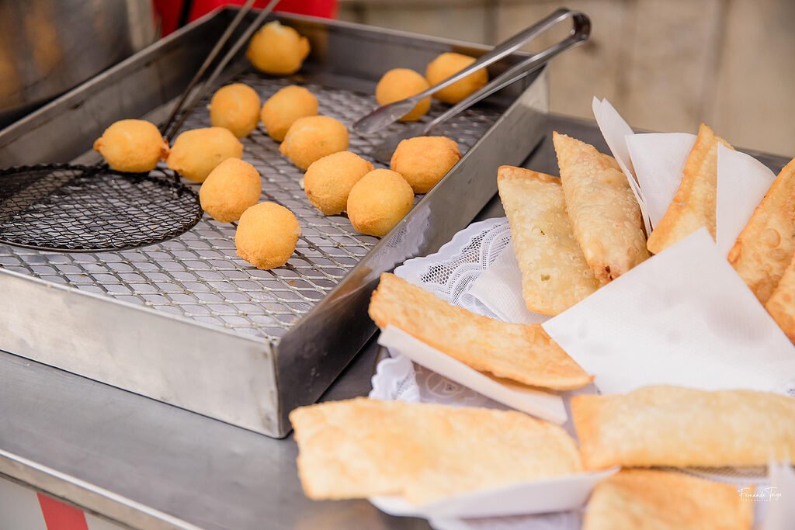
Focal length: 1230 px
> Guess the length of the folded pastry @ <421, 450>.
I make the folded pastry @ <421, 450> about 12.8 centimetres.
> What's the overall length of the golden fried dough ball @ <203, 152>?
Approximately 4.8 centimetres.
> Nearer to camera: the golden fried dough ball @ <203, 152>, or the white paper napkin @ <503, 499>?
The white paper napkin, I think.
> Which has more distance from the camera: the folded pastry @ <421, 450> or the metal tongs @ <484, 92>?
That's the metal tongs.
